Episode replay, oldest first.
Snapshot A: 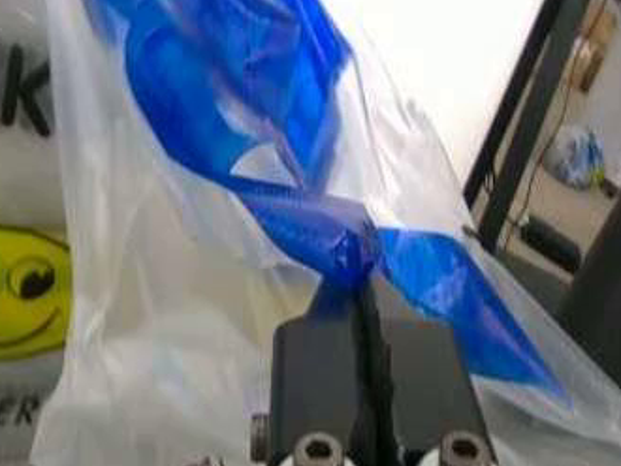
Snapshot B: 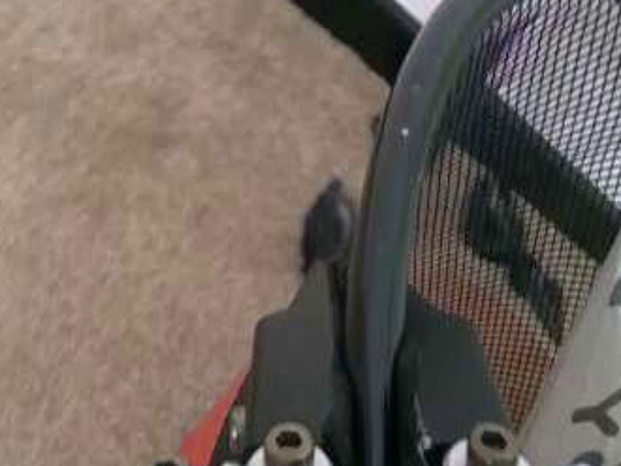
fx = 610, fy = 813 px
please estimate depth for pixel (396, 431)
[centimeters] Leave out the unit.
10.1

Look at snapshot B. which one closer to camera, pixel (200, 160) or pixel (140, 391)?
pixel (140, 391)

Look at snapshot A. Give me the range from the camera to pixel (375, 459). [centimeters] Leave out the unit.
9.8

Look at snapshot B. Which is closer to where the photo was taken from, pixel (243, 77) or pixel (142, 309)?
pixel (142, 309)

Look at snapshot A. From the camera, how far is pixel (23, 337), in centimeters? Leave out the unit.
31.3

